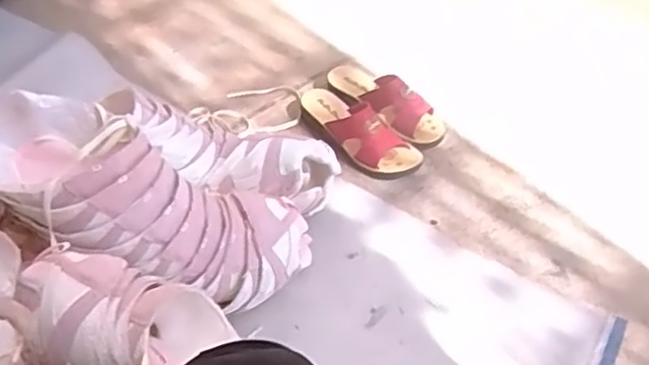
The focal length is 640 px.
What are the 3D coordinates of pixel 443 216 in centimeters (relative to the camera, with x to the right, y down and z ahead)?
(17.7, 5.0, 94.7)

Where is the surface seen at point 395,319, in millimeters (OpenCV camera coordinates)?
(93, 179, 831)

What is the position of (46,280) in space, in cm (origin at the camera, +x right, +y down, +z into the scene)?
(-22.7, 8.0, 51.9)

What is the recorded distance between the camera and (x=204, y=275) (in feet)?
2.384

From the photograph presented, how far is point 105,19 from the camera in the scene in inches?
46.80

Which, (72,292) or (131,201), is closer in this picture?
(72,292)

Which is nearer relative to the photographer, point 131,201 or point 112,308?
point 112,308

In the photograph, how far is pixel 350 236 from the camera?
89.6 centimetres

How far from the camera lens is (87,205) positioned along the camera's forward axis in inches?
25.78

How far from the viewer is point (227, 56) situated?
1152 millimetres

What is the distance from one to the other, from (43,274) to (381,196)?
0.552 metres

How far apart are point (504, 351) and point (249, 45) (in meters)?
0.701

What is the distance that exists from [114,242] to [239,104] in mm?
464

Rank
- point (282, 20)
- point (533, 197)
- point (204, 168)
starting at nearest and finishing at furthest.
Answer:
point (204, 168) → point (533, 197) → point (282, 20)

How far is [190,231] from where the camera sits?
28.05 inches

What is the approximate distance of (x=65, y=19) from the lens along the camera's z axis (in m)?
1.204

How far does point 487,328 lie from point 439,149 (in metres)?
0.318

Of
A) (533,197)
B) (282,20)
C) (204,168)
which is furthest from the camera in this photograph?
(282,20)

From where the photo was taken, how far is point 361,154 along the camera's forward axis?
94.7 centimetres

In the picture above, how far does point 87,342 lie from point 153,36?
0.810 m

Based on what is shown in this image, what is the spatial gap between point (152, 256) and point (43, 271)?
6.76 inches

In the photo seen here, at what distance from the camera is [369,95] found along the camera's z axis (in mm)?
1042
